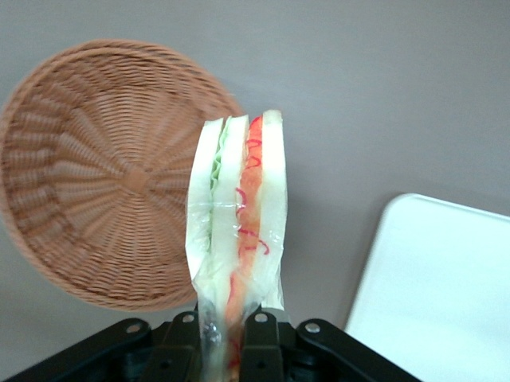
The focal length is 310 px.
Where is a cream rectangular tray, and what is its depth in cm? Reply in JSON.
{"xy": [446, 295], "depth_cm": 39.6}
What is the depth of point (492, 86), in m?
0.355
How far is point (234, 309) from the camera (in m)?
0.121
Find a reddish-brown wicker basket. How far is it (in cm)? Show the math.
Position in the image: (96, 200)
Opposite edges: (74, 294), (140, 42)
Apparent span = √((140 - 74)² + (294 - 42)²) = 260 px
Physical span ≈ 28.5 cm
Depth = focal length · physical span / apparent span = 310 · 28.5 / 260 = 34.0 cm
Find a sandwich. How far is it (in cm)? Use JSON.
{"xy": [237, 239], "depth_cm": 13.5}
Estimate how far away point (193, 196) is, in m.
0.144
